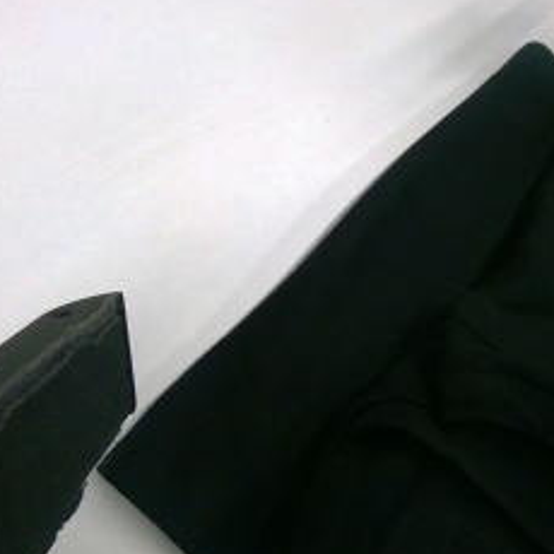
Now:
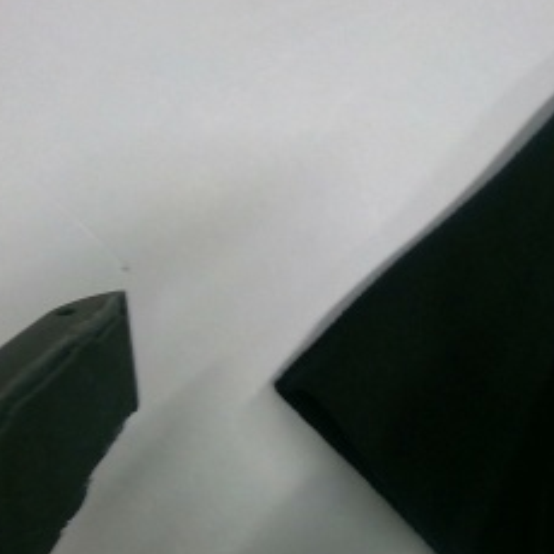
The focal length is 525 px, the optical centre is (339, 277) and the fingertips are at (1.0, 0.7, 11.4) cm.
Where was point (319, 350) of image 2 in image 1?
[126, 443]
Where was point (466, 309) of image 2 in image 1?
[250, 395]
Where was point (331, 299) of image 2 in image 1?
[145, 398]
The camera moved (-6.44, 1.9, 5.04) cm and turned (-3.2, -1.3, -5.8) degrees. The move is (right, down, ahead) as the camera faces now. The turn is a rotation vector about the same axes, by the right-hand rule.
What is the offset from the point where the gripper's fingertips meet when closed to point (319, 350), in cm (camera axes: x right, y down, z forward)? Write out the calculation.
In image 1: (126, 443)
Lens distortion: small
Without the rotation = (126, 443) rotated by (3.2, 1.3, 5.8) degrees = (129, 389)
Parallax in x = 129 - 319 = -190 px
Pixels from centre = 129 - 339 = -210 px
Depth = (focal length * move right - pixels from centre * move ahead) / parallax = (525 * (-6.44) - (-210) * 5.04) / (-190) = (-3381 - (-1058.4)) / (-190) = -2322.6 / (-190) = 12.2 cm
Right of the camera = (x - centre x) * depth / focal length = (319 - 339) * 12.2 / 525 = -0.5 cm
Down from the camera = (y - centre y) * depth / focal length = (350 - 277) * 12.2 / 525 = 1.7 cm
Offset = (right, down, depth) - fingertips = (-0.5, 1.7, 12.2) - (1.0, 0.7, 11.4) = (-1.5, 1.0, 0.8) cm
Would closing now pinch that exact spot? maybe
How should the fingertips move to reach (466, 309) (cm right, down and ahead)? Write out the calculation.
In image 1: (250, 395)
Lens distortion: small
Without the rotation = (250, 395) rotated by (3.2, 1.3, 5.8) degrees = (253, 355)
Parallax in x = 253 - 466 = -213 px
Pixels from centre = 253 - 339 = -86 px
Depth = (focal length * move right - pixels from centre * move ahead) / parallax = (525 * (-6.44) - (-86) * 5.04) / (-213) = (-3381 - (-433.44)) / (-213) = -2947.56 / (-213) = 13.8 cm
Right of the camera = (x - centre x) * depth / focal length = (466 - 339) * 13.8 / 525 = 3.3 cm
Down from the camera = (y - centre y) * depth / focal length = (309 - 277) * 13.8 / 525 = 0.8 cm
Offset = (right, down, depth) - fingertips = (3.3, 0.8, 13.8) - (1.0, 0.7, 11.4) = (2.3, 0.1, 2.4) cm
Would closing now pinch that exact spot? no
